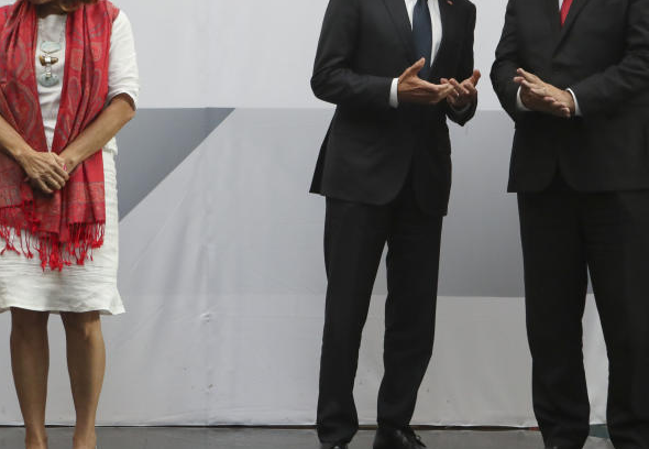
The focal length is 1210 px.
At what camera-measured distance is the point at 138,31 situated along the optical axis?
438cm

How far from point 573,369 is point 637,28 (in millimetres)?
1062

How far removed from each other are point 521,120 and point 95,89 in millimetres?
1271

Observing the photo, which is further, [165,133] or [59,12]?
[165,133]

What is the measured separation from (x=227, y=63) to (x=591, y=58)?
1429 millimetres

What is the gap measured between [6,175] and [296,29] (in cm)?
142

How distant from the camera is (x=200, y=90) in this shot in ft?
14.4

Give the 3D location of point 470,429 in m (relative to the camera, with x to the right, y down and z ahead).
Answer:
(0.53, 0.75, 4.46)

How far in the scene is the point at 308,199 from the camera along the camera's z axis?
4437 millimetres

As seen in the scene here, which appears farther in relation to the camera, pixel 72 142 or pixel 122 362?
pixel 122 362

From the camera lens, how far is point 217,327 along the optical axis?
444cm

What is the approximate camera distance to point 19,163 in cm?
333

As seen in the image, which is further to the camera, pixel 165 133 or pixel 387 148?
pixel 165 133

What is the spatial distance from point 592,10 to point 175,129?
1610mm

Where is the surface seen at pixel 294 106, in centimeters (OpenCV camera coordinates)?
(-11, -43, 441)

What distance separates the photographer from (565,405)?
3.74 meters

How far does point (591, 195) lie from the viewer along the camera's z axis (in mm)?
3600

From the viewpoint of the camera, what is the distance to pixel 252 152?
174 inches

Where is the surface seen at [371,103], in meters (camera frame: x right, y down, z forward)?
(0.14, -0.35, 3.56)

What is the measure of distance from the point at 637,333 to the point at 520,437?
88cm

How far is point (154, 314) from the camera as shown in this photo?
14.5 feet
